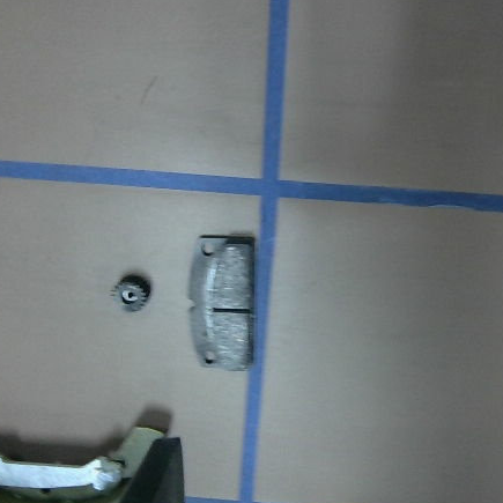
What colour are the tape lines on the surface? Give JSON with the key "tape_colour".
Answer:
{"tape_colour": "blue"}
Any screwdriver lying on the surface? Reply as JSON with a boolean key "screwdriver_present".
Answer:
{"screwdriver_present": false}
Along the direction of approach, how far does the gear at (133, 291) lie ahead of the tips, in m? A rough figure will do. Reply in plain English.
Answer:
Depth-wise, along the approach, the gear at (133, 291) lies in front of the fingers by 0.17 metres.
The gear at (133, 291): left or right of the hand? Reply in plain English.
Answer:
The gear at (133, 291) is positioned to the gripper's left.
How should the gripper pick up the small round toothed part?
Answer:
Center the jaws over it and close gently on opposite sides of its rim so it doesn't roll or slip away.
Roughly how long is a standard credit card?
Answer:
About 8.6 cm
